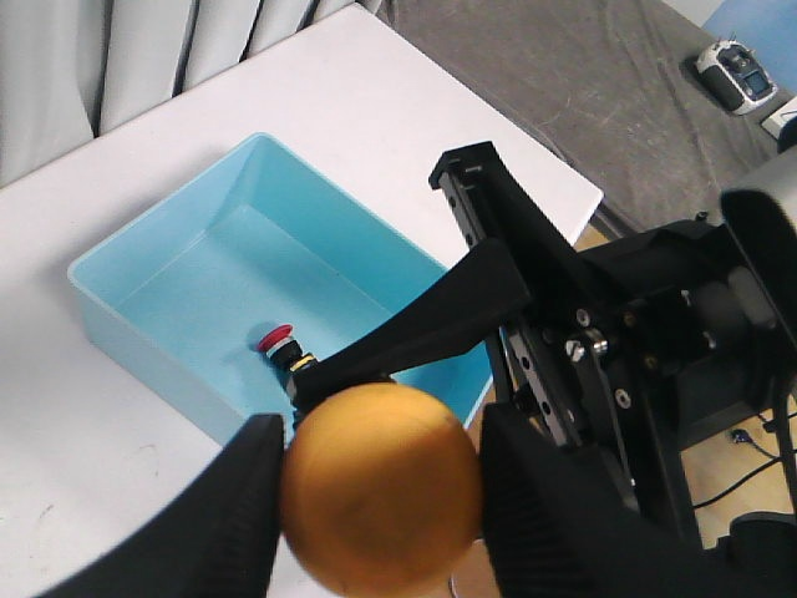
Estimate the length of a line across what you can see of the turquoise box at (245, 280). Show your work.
True size ≈ 24.2 cm
Edges: (143, 380), (338, 190)
Apparent size = √((338 - 143)² + (380 - 190)²) = 272 px
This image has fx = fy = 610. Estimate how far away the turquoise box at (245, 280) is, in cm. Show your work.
Depth = focal length · true size / apparent size = 610 · 24.2 / 272 = 54.3 cm
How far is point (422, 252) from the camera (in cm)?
58.4
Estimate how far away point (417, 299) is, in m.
0.168
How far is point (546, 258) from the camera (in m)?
0.184
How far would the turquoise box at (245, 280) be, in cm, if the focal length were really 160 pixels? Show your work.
Depth = focal length · true size / apparent size = 160 · 24.2 / 272 = 14.2 cm
